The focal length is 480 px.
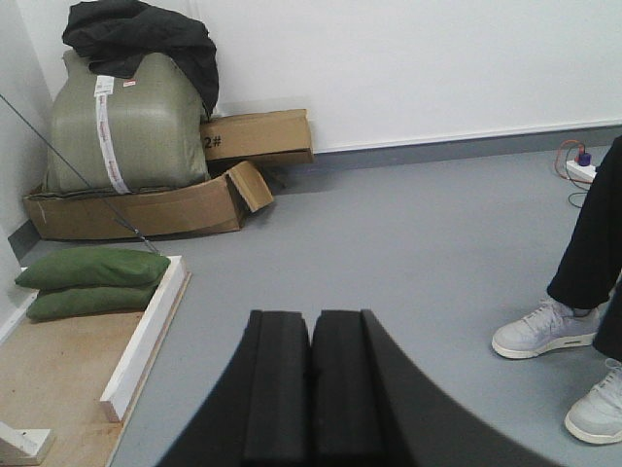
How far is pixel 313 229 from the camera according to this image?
2004 mm

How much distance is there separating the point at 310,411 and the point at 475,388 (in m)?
1.251

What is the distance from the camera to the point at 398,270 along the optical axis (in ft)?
5.491

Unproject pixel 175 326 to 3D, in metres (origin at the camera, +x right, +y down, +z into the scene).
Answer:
(-0.434, 0.349, 1.555)

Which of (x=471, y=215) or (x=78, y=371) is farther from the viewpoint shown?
(x=471, y=215)

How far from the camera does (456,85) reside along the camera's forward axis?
2.274 meters

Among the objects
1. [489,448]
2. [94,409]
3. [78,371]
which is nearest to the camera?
[489,448]

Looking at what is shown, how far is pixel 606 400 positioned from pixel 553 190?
46.78 inches

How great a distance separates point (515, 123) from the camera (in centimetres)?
235.8

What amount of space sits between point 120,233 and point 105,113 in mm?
507

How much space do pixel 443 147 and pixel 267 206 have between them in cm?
93.8

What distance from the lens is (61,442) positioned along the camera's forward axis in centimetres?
119.0

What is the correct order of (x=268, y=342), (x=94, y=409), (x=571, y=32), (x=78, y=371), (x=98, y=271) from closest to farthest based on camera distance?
(x=268, y=342) → (x=94, y=409) → (x=78, y=371) → (x=98, y=271) → (x=571, y=32)

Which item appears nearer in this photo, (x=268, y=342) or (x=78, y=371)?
(x=268, y=342)

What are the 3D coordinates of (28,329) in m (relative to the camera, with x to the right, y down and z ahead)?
(-0.929, 0.367, 1.602)

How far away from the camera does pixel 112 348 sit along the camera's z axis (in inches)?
57.90

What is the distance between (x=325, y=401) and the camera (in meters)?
0.095

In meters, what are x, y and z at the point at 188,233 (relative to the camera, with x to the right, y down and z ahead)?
(-0.531, 0.069, 2.093)

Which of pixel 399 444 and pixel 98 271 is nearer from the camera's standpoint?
pixel 399 444

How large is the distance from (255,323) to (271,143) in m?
2.033

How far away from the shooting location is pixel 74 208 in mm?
1988

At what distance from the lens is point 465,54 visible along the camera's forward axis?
2.206 metres

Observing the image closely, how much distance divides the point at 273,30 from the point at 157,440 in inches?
68.11
